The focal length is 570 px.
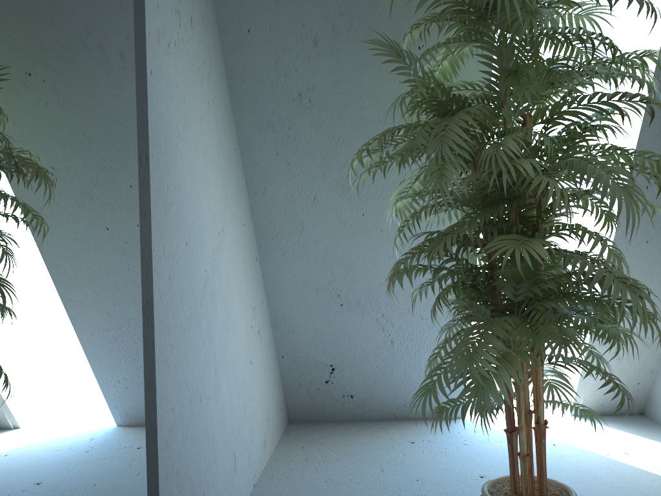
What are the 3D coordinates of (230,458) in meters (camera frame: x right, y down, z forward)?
(-0.39, 0.82, 2.24)

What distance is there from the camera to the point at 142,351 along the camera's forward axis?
4.84 feet

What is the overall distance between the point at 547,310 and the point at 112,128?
126 centimetres

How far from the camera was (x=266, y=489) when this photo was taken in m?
2.58

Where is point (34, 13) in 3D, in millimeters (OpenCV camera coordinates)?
(-545, -431, 1055)

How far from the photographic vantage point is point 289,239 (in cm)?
291

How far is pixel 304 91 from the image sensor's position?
2.47 meters

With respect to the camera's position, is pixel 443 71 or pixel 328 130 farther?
pixel 328 130

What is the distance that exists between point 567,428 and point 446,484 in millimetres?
1156

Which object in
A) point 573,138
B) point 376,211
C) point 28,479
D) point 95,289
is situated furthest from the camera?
point 376,211

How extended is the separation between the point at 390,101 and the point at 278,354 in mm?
1650

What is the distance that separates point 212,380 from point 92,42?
47.5 inches

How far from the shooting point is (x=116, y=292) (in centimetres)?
134

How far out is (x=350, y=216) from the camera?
9.24 ft

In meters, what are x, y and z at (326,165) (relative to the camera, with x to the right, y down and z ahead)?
(-0.02, -0.38, 2.66)

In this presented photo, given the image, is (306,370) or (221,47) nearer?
(221,47)

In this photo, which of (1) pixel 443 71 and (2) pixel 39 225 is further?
(1) pixel 443 71

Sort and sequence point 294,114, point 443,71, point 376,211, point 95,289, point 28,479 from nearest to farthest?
1. point 28,479
2. point 95,289
3. point 443,71
4. point 294,114
5. point 376,211

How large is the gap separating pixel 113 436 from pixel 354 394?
239 centimetres

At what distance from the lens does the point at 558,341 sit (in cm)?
144

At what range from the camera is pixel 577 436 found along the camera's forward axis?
3.16 m

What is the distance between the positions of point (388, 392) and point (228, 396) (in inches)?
59.7

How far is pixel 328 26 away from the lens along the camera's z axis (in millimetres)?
2310
